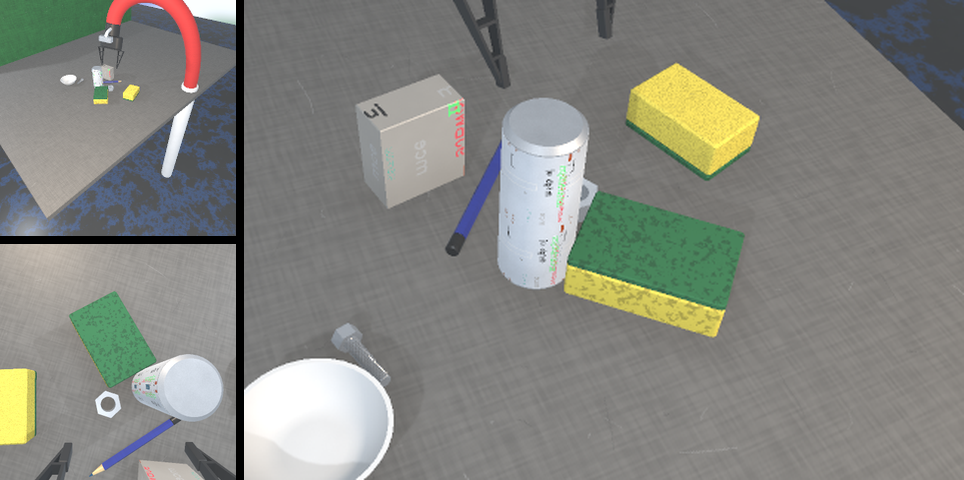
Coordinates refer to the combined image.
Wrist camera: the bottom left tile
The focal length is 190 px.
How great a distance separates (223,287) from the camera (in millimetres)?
315

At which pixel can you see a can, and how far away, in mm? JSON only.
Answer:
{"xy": [180, 388], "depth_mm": 151}

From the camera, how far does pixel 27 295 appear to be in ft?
0.93

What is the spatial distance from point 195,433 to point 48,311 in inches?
11.05

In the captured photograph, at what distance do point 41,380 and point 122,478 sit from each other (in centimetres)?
17.7

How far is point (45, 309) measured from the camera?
11.18 inches

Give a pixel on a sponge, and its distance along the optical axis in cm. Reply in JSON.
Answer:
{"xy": [112, 339], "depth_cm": 25.0}

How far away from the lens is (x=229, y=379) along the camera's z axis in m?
0.30

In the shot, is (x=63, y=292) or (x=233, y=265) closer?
(x=63, y=292)

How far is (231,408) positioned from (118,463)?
18.1 centimetres

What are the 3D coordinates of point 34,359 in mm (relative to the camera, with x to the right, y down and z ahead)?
(-123, -3, 273)

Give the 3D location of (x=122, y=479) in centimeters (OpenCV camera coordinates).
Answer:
(0.6, 16.1, 26.5)

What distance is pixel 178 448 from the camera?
0.28 meters

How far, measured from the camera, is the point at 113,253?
0.30 m

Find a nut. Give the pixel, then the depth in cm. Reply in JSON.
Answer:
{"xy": [108, 412], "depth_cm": 25.8}

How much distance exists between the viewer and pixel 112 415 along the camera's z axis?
0.846 ft

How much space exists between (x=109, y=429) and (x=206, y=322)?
0.712ft

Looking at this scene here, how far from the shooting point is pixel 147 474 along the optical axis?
0.23m

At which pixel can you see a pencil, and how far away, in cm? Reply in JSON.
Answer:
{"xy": [136, 445], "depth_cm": 26.3}
